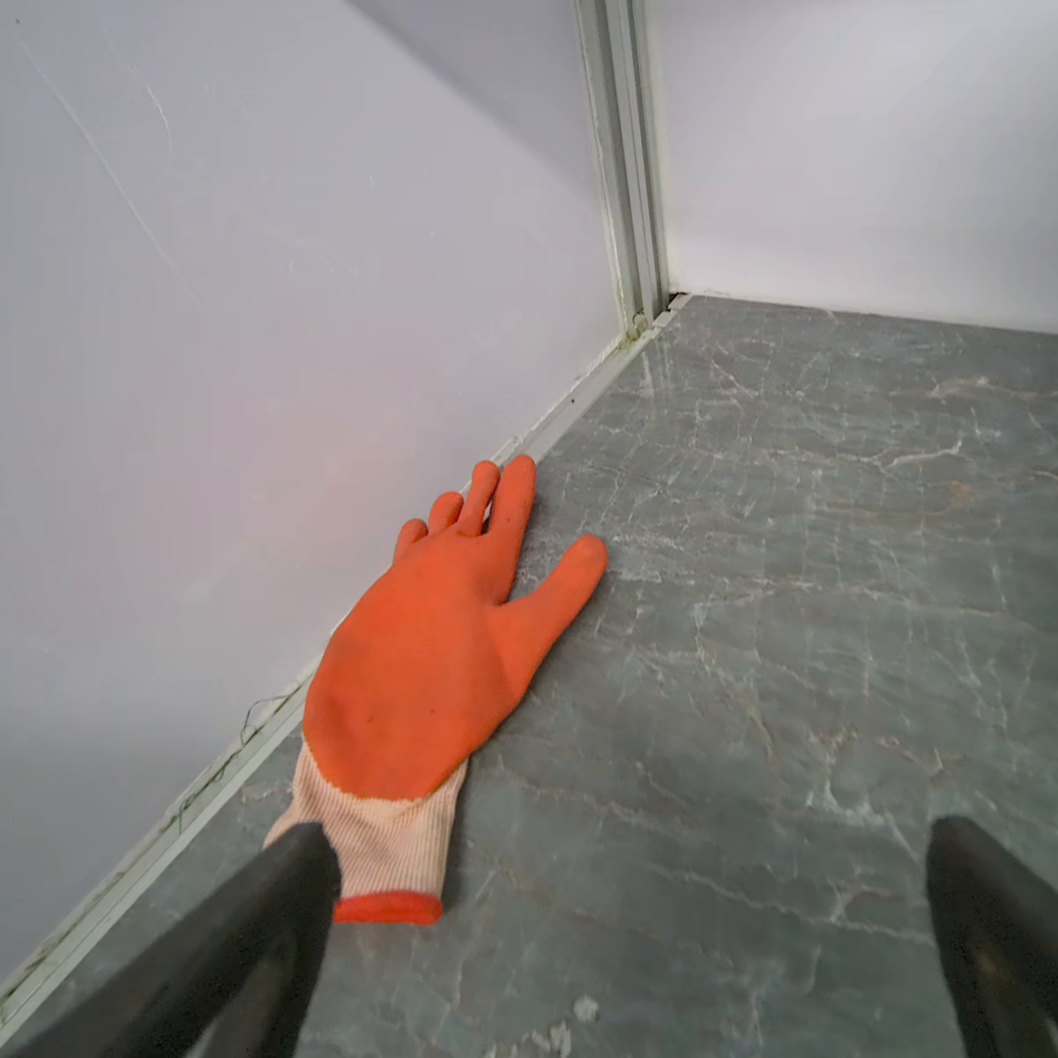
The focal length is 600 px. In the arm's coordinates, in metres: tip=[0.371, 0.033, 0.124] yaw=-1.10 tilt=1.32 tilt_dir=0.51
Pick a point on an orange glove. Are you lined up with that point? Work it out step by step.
Orange glove: at (428, 659)
Where the gripper would land, going straight down: (668, 1035)
Offset right in the picture ≈ -0.090 m
Offset up in the picture ≈ 0.115 m
Picture right, in the arm's axes = (cos(yaw), sin(yaw)) = (cos(-1.10), sin(-1.10)) = (0.454, -0.891)
Picture up, in the arm's axes = (-sin(yaw), cos(yaw)) = (0.891, 0.454)
Move = offset right × picture right + offset up × picture up = -0.090 × (0.454, -0.891) + 0.115 × (0.891, 0.454) = (0.062, 0.132) m
Target = tip + move = (0.371, 0.033) + (0.062, 0.132) = (0.433, 0.165) m
Distance to move = √(0.062² + 0.132²) = 0.146 m
Lined up (within 0.02 m)? 0.146 ≥ 0.02, so no
